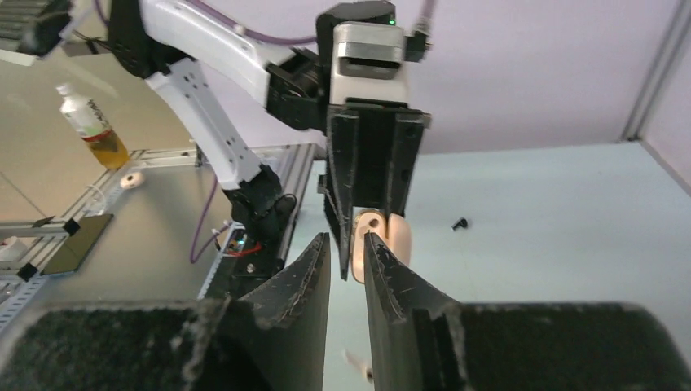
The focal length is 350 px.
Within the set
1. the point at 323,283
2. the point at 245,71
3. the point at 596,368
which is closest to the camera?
the point at 596,368

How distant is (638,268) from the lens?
1.698ft

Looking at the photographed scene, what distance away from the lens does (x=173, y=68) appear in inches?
18.35

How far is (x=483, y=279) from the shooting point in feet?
1.773

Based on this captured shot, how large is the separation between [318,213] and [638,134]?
720 millimetres

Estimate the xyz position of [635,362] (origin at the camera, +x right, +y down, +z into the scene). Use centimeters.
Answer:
(2.5, 1.5, 3.1)

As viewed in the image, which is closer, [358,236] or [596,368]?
[596,368]

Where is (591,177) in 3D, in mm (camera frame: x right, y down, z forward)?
(471, -37, 674)

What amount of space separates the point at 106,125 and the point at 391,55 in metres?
0.955

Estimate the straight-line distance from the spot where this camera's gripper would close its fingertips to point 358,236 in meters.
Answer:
0.104

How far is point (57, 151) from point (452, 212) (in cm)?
162.6

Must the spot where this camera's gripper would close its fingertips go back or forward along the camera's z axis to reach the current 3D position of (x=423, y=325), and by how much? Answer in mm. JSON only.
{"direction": "back", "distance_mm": 106}

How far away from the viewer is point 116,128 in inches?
45.48

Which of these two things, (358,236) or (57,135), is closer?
(358,236)

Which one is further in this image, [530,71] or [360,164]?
[530,71]

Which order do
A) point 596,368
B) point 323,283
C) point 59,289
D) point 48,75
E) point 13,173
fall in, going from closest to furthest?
point 596,368 < point 323,283 < point 59,289 < point 48,75 < point 13,173

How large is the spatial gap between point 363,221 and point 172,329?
0.226 m

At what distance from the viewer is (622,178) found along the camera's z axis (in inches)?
25.99

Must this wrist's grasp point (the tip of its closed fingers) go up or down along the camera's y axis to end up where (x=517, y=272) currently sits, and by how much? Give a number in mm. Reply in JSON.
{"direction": "down", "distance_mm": 100}

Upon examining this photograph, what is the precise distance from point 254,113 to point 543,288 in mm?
716

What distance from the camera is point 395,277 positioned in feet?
0.302

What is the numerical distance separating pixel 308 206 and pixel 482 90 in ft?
1.491

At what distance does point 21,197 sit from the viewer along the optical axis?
1.440 m

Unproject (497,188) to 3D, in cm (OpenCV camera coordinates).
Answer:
(29.3, -1.6, 68.7)

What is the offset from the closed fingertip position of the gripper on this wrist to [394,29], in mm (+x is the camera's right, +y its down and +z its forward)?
(30, -122, 70)

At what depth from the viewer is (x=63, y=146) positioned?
145.5 centimetres

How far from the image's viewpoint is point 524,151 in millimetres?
763
